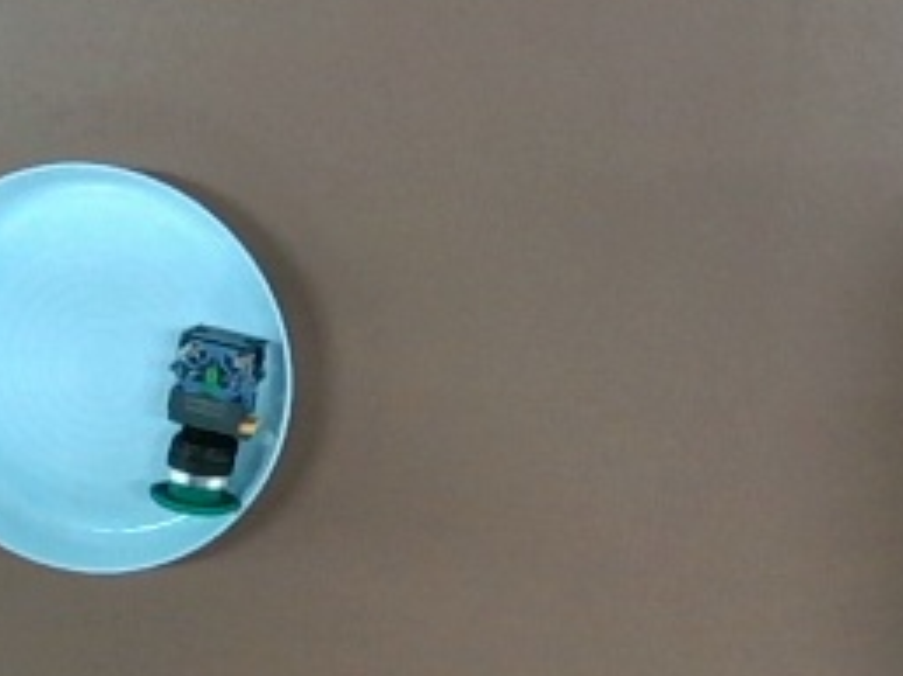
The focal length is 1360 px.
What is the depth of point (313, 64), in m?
0.577
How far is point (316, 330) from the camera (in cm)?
59.6
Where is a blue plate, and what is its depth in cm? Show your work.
Pixel: (47, 292)
Edge pixels: (91, 166), (91, 572)
Size in pixels = 572 - 166 = 406 px
Actual size ≈ 18.1 cm
Distance from the camera = focal length × actual size / size in pixels = 1360 × 18.1 / 406 = 60.6 cm
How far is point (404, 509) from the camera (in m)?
0.606
